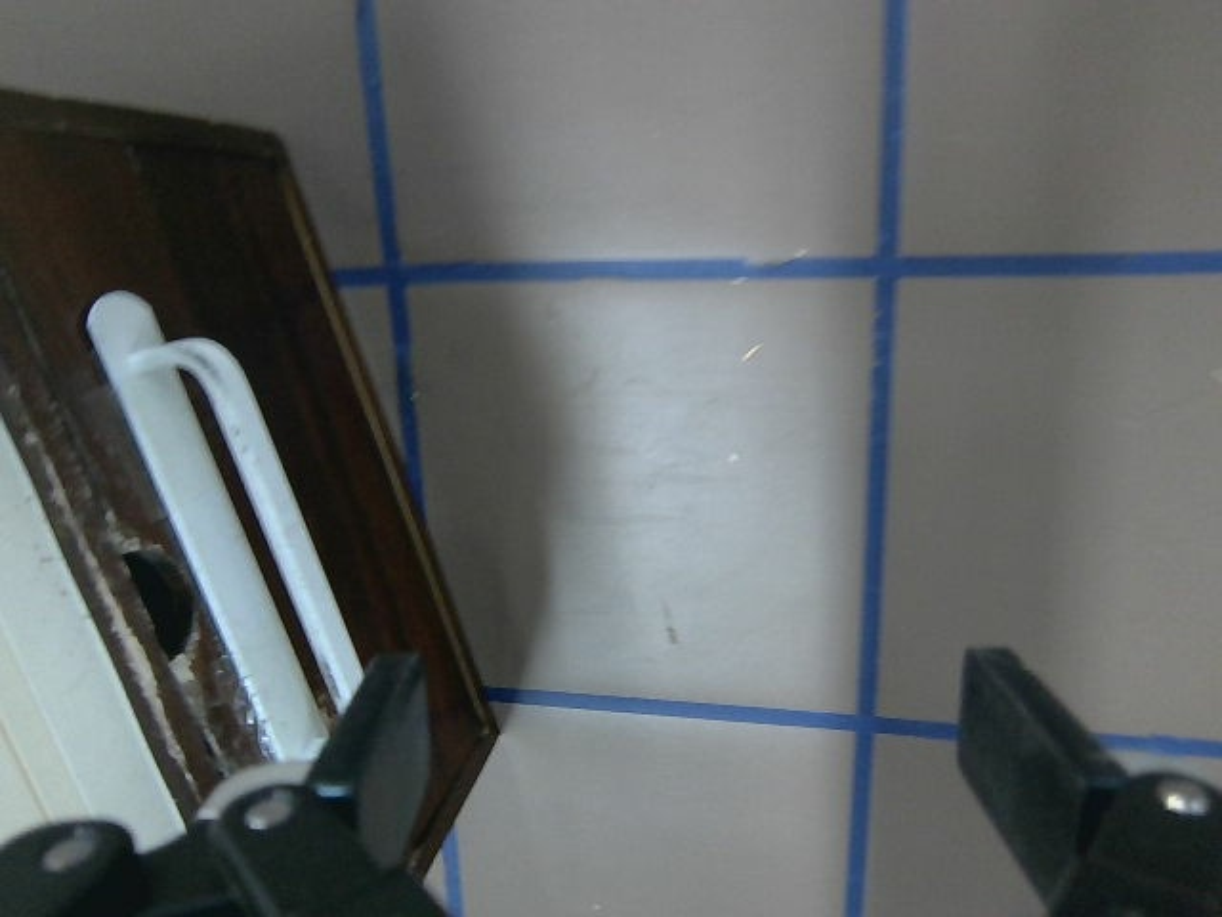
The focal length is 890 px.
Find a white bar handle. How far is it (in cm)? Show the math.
Location: (142, 363)
Edge pixels: (179, 538), (291, 490)
Size in the image = sqrt((291 - 179)**2 + (538 - 490)**2) = 122 px
Actual size ~ 4.0 cm
Depth = focal length * actual size / size in the image = 890 * 4.0 / 122 = 29.2 cm
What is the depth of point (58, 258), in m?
0.286
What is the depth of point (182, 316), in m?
0.336
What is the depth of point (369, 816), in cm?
11.3
